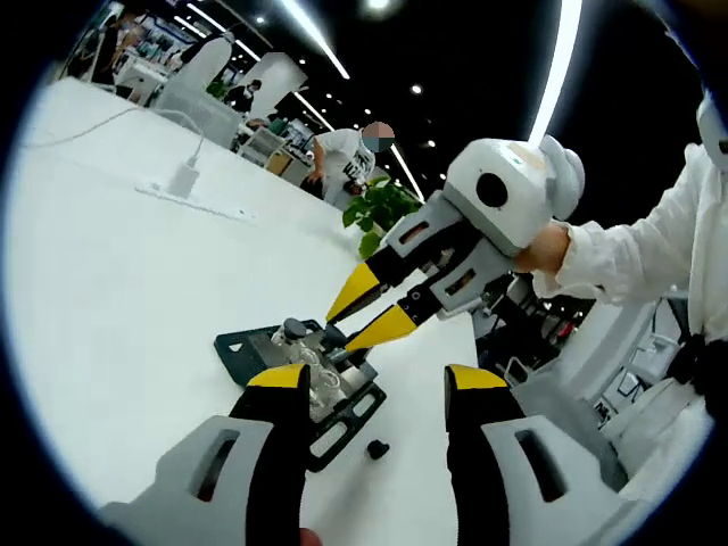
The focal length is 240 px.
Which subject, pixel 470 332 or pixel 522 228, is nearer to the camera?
pixel 522 228

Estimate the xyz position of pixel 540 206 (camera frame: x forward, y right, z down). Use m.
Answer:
(0.110, 0.095, -0.033)

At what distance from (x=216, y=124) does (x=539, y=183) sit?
3.858 feet

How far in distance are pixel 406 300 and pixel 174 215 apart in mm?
326

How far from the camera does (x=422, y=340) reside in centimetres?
54.0

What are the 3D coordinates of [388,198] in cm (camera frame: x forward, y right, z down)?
(77.5, 4.9, -22.1)

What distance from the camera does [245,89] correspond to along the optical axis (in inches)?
107.72

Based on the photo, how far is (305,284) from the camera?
1.265ft

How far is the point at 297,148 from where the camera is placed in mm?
5455

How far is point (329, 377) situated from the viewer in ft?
0.542

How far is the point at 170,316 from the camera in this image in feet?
0.474

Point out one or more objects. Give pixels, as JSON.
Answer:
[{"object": "glass vial", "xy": [322, 385]}]

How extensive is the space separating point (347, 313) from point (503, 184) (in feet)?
0.427

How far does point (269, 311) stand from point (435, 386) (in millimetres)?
299

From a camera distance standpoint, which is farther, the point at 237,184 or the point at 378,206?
the point at 378,206

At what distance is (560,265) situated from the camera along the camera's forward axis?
189 millimetres

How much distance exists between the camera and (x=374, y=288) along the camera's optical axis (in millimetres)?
161

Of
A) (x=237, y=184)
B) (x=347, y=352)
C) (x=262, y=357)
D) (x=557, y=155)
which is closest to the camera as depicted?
(x=557, y=155)
